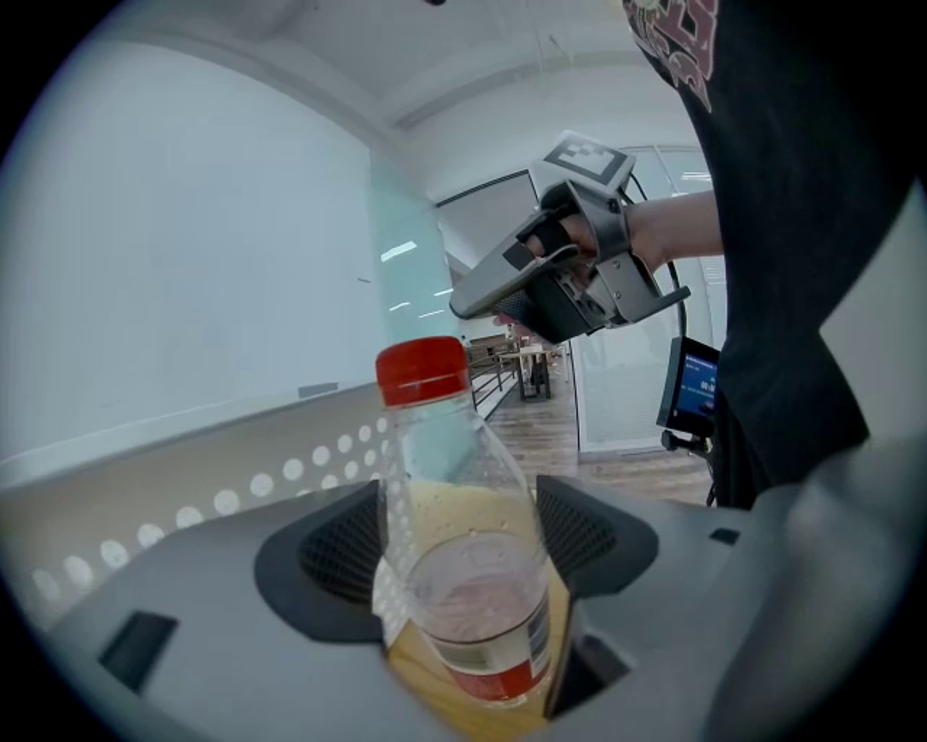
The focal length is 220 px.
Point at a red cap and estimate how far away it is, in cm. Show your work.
Pixel: (425, 368)
Opposite edges: (415, 339), (428, 400)
Span in the image = √((428 − 415)² + (400 − 339)²) = 62 px
Actual span ≈ 2.2 cm
Distance from the camera = focal length × actual span ÷ span in the image = 220 × 2.2 ÷ 62 = 7.8 cm
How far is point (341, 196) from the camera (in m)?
0.899
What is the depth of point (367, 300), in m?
1.069
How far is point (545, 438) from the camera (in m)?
1.946
